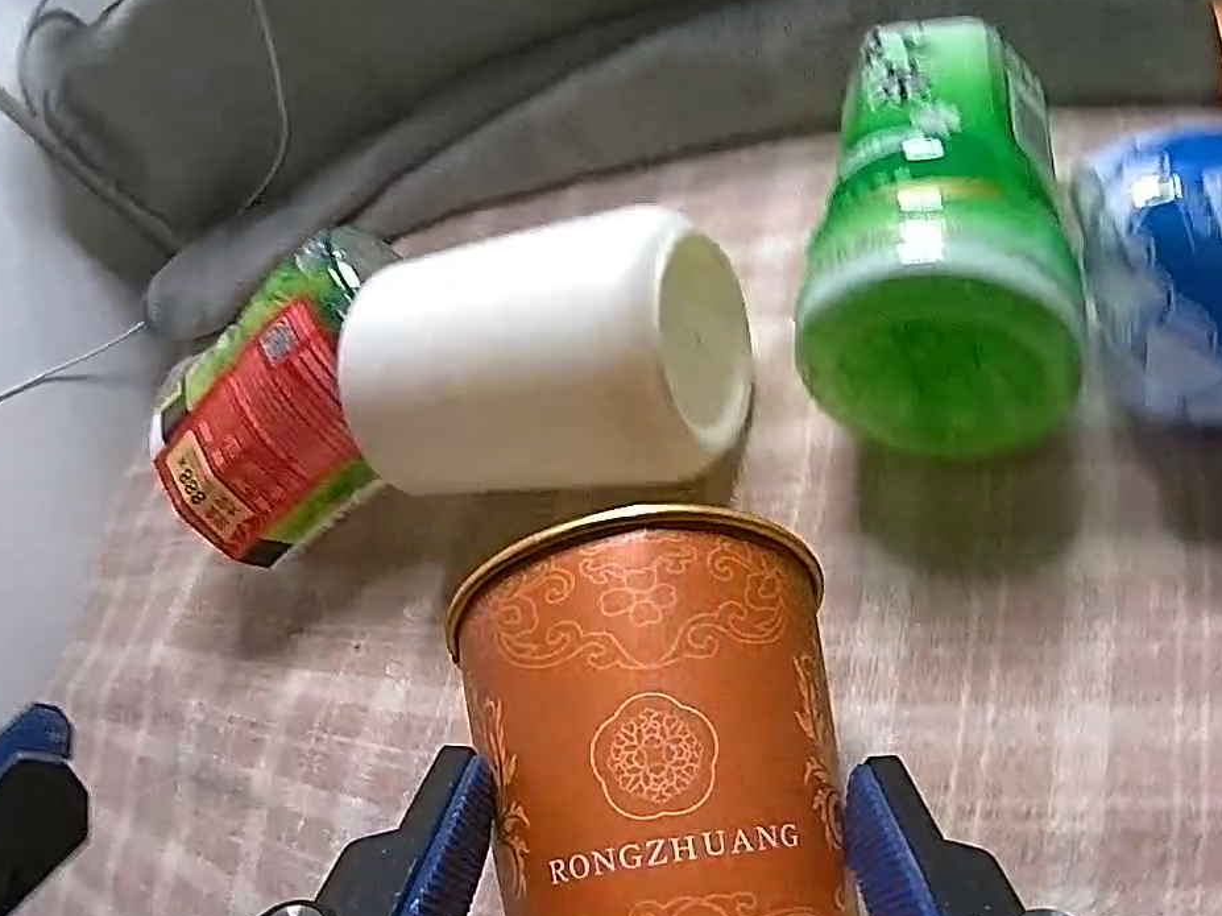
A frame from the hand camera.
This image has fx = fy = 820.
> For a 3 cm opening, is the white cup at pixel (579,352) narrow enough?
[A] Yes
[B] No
[B] No
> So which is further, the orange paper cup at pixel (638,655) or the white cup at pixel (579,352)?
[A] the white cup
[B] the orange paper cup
[A] the white cup
